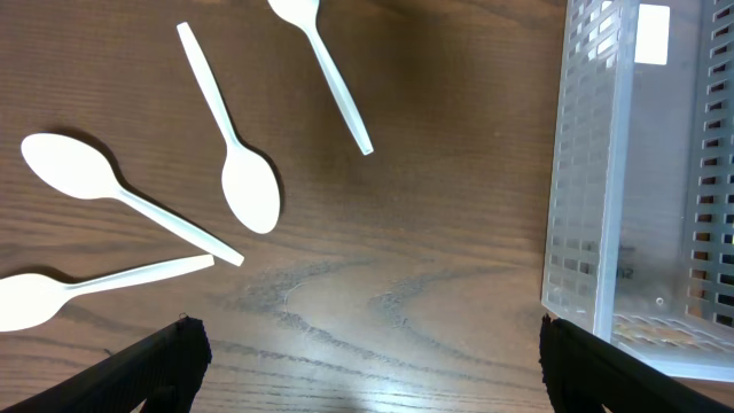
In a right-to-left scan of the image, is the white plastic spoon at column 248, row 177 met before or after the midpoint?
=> After.
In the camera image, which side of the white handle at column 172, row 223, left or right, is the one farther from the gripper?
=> Left.
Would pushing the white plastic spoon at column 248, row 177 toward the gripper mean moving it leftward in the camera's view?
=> No.
